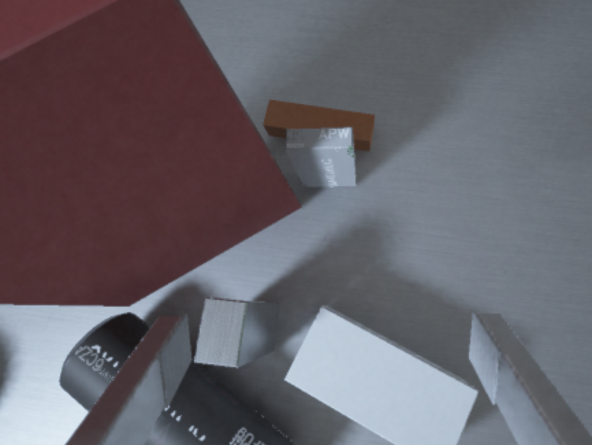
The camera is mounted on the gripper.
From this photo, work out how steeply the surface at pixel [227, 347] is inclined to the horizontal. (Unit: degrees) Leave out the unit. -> 0
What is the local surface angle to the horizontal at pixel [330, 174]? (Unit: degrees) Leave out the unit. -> 90
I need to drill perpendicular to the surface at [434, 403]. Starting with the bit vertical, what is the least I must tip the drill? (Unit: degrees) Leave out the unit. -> 0
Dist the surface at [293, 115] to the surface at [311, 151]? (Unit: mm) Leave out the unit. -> 72
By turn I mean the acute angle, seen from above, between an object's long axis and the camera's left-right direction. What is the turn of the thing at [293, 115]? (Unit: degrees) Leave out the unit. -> 12
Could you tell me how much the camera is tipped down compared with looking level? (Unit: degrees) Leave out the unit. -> 75
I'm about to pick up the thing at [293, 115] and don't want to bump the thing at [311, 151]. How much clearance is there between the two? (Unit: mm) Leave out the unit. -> 16
